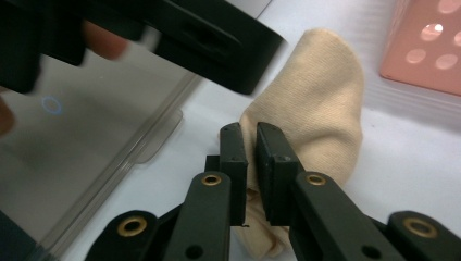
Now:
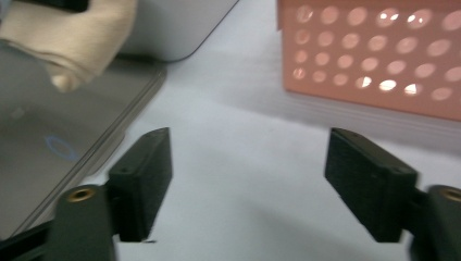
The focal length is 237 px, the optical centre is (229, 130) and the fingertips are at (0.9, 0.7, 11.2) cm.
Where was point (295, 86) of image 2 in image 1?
[399, 73]
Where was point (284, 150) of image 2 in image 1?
[397, 153]
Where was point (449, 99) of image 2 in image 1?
out of view
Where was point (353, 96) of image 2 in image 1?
out of view
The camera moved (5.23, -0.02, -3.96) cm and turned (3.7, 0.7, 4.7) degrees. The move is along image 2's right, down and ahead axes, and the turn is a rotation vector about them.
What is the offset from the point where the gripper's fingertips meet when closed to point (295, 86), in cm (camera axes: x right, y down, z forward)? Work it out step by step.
Same point in image 1: (399, 73)
Lens distortion: small
With the camera's turn undone = (399, 73) rotated by (-3.7, -0.7, -4.7) degrees = (388, 76)
Disparity in x = 388 - 295 = 93 px
Pixels from centre = 388 - 229 = 159 px
Depth = (focal length · move right - pixels from centre · move ahead) / disparity = (237 · 5.23 - 159 · (-3.96)) / 93 = (1239.51 - (-629.64)) / 93 = 1869.15 / 93 = 20.1 cm
Right of the camera = (x - centre x) · depth / focal length = (295 - 229) · 20.1 / 237 = 5.6 cm
Down from the camera = (y - centre y) · depth / focal length = (86 - 130) · 20.1 / 237 = -3.7 cm
Offset = (right, down, depth) - fingertips = (5.6, -3.7, 20.1) - (0.9, 0.7, 11.2) = (4.7, -4.4, 8.9) cm
Would closing now pinch that exact spot? no
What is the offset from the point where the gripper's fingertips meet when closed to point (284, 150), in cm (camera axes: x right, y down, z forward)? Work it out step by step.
Same point in image 1: (397, 153)
Lens distortion: small
With the camera's turn undone = (397, 153) rotated by (-3.7, -0.7, -4.7) degrees = (396, 155)
Disparity in x = 396 - 284 = 112 px
Pixels from centre = 396 - 229 = 167 px
Depth = (focal length · move right - pixels from centre · move ahead) / disparity = (237 · 5.23 - 167 · (-3.96)) / 112 = (1239.51 - (-661.32)) / 112 = 1900.83 / 112 = 17.0 cm
Right of the camera = (x - centre x) · depth / focal length = (284 - 229) · 17.0 / 237 = 3.9 cm
Down from the camera = (y - centre y) · depth / focal length = (150 - 130) · 17.0 / 237 = 1.4 cm
Offset = (right, down, depth) - fingertips = (3.9, 1.4, 17.0) - (0.9, 0.7, 11.2) = (3.0, 0.7, 5.8) cm
Would closing now pinch that exact spot? no
